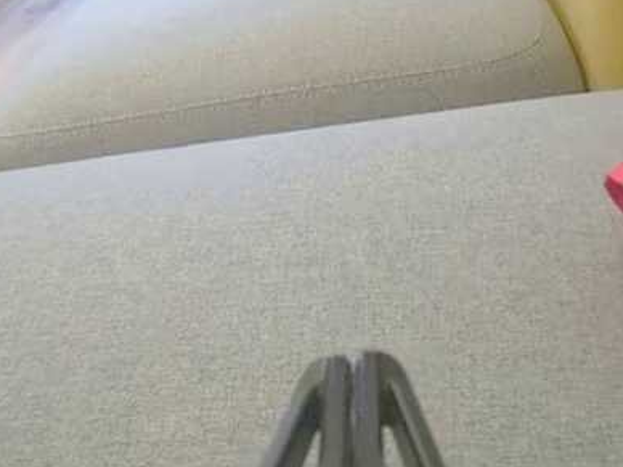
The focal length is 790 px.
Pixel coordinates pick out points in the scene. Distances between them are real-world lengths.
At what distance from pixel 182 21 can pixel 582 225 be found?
0.557m

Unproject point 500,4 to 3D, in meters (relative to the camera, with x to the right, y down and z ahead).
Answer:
(0.170, -0.205, 0.727)

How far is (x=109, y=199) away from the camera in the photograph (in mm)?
455

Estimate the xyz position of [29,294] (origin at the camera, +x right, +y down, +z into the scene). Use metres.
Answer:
(-0.132, 0.029, 0.375)

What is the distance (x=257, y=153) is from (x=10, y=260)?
0.154 m

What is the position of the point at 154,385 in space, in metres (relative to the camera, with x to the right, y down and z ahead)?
(-0.060, 0.058, 0.300)

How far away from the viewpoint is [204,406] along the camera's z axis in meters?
0.284

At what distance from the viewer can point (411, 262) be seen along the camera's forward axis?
332mm

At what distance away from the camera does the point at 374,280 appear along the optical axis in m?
0.327

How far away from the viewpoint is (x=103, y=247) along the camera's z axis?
400 millimetres

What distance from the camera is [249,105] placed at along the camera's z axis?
68.5cm

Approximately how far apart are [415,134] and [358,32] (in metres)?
0.278

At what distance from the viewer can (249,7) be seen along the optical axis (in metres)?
0.788

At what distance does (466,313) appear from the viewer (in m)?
0.298

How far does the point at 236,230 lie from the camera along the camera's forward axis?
0.386 m
